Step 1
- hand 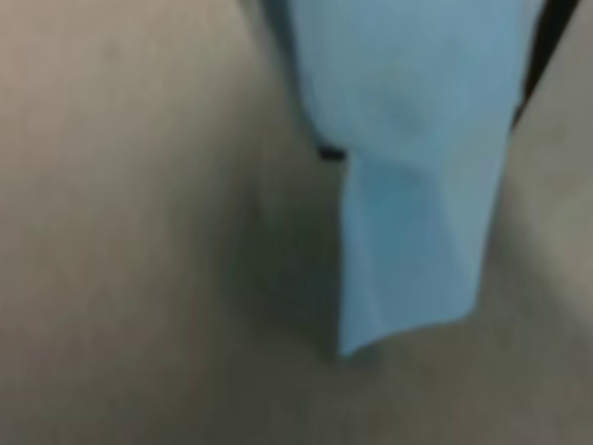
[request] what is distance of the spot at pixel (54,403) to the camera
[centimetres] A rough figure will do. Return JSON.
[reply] {"answer_cm": 12}
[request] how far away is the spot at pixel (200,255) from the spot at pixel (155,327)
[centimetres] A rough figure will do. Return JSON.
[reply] {"answer_cm": 1}
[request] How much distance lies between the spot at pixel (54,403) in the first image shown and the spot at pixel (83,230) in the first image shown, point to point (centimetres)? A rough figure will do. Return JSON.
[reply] {"answer_cm": 2}
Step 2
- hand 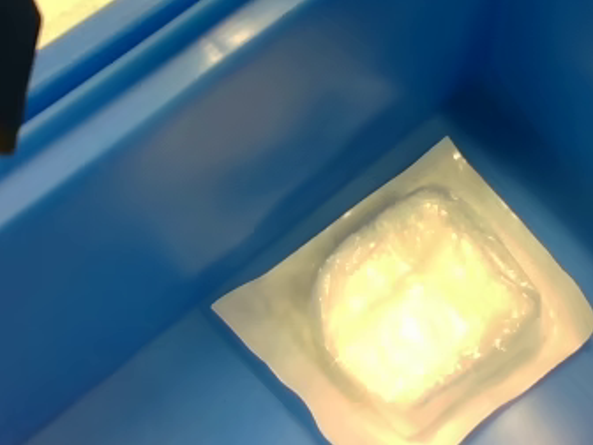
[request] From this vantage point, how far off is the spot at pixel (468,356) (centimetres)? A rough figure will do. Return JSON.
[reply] {"answer_cm": 30}
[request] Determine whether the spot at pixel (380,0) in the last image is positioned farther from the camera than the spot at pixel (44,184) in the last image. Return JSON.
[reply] {"answer": true}
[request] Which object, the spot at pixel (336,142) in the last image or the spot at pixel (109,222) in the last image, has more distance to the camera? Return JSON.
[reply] {"answer": "spot at pixel (336,142) in the last image"}
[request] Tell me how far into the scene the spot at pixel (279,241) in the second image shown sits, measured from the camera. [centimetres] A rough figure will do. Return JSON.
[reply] {"answer_cm": 32}
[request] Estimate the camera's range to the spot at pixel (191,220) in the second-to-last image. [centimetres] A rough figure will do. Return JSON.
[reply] {"answer_cm": 13}
